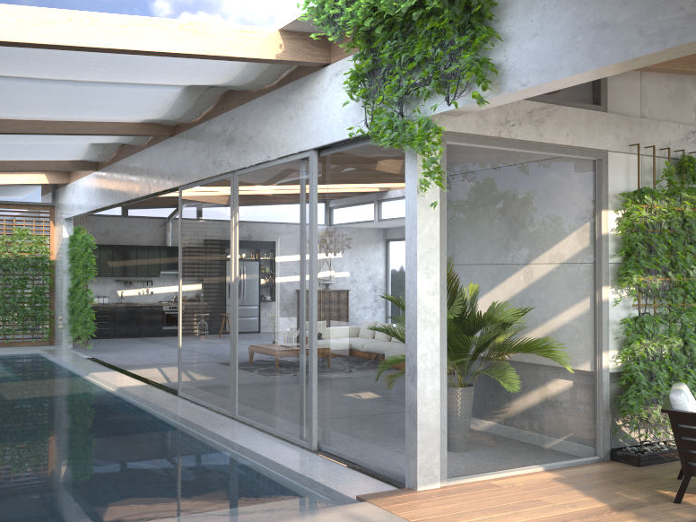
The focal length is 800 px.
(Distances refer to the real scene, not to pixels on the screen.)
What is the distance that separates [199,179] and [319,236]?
2.95 meters

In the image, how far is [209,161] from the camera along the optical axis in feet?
30.8

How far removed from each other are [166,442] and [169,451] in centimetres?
40

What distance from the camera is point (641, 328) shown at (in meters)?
6.92

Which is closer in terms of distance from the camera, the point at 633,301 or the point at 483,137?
the point at 483,137

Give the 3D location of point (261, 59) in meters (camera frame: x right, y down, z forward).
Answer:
(-0.72, -1.67, 6.65)

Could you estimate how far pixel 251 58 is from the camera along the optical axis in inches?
260

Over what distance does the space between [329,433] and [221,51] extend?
134 inches

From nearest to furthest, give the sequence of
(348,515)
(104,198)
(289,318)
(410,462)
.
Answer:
(348,515)
(410,462)
(289,318)
(104,198)

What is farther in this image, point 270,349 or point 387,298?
point 270,349

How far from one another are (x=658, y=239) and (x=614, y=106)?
3.98ft

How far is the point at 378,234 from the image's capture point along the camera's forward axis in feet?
21.1

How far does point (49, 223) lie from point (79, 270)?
8.30ft

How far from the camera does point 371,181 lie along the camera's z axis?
257 inches

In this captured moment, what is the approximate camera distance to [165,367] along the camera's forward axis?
13.4 m

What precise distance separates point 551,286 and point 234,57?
3.19m

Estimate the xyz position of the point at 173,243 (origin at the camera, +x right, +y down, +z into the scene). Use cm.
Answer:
(-453, -45, 2055)

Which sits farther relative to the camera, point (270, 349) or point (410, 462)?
point (270, 349)

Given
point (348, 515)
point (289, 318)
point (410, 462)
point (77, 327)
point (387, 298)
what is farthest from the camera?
point (77, 327)

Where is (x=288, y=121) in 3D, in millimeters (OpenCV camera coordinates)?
(-569, -1324, 7611)

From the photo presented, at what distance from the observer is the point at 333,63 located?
6.93 m

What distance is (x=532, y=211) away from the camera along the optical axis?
6480mm

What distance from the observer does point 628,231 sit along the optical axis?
6933 millimetres
